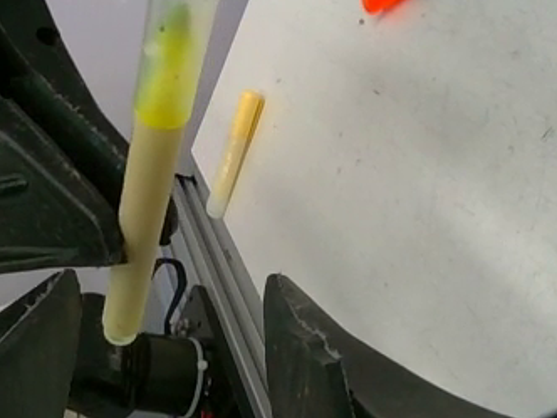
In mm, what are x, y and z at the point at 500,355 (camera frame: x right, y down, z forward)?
(92, 61, 286)

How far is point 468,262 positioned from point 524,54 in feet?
0.324

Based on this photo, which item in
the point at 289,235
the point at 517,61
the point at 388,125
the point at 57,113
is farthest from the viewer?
the point at 289,235

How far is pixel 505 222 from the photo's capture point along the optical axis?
0.989 ft

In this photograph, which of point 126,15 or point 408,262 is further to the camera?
point 126,15

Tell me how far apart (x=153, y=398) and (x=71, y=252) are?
35.9 centimetres

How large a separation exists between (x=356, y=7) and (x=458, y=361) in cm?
26.9

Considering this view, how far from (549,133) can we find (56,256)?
21.7 centimetres

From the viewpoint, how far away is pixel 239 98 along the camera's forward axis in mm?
644

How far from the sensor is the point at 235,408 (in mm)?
477

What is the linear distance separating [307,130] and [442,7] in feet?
0.471

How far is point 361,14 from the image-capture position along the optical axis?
0.462 metres

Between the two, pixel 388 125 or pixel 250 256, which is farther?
pixel 250 256

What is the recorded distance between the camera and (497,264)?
0.986 ft

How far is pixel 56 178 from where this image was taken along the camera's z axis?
0.158m

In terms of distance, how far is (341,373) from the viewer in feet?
0.299

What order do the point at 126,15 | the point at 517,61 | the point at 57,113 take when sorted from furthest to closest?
the point at 126,15
the point at 517,61
the point at 57,113

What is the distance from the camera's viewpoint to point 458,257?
0.323 meters

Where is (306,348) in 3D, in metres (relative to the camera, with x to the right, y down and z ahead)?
(0.004, 0.021, 0.101)

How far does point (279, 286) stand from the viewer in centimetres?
13.8

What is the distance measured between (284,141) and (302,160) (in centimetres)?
4.1

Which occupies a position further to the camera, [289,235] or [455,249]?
[289,235]

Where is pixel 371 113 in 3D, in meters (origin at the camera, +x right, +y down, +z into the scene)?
(0.057, -0.060, 0.421)
